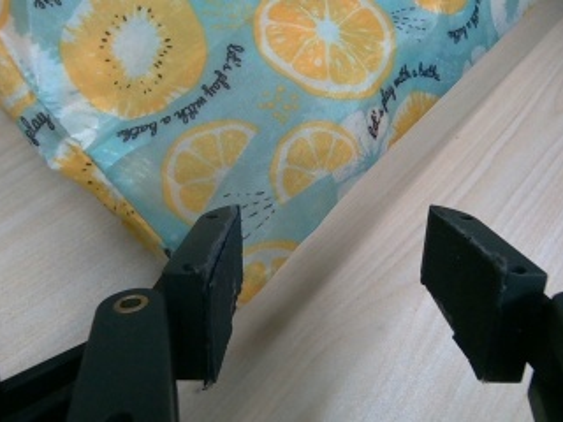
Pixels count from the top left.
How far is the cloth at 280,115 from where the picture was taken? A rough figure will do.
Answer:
The cloth at 280,115 lies at roughly 124mm from the camera.
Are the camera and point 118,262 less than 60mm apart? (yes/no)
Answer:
no
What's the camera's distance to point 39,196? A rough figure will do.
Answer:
Point 39,196 appears at a camera distance of 157mm.
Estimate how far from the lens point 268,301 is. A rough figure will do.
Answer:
Point 268,301 lies at roughly 151mm from the camera.
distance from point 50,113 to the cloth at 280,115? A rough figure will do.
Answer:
In the real scene, point 50,113 and the cloth at 280,115 are separated by 70mm, point to point.
